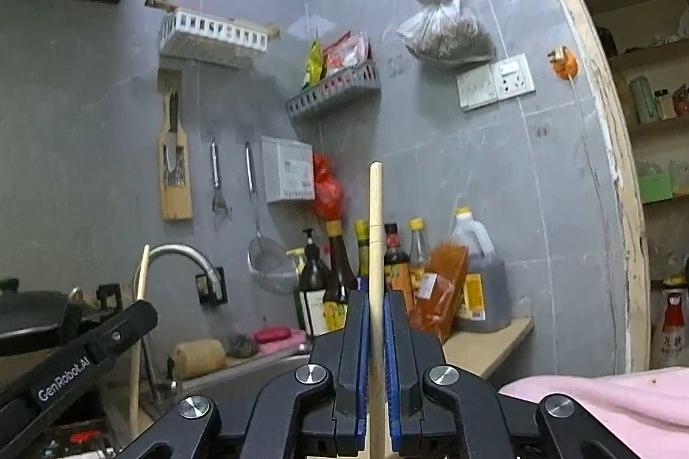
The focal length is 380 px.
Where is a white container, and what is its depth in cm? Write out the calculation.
Pixel: (287, 161)
Edge pixels: (286, 139), (289, 200)
Size in pixels = √((289 - 286)² + (200 - 139)²) = 61 px
Real size ≈ 15.3 cm
Distance = focal length × real size / size in pixels = 380 × 15.3 / 61 = 95.3 cm
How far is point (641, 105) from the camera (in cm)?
151.2
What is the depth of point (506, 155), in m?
0.746
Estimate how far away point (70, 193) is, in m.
0.551
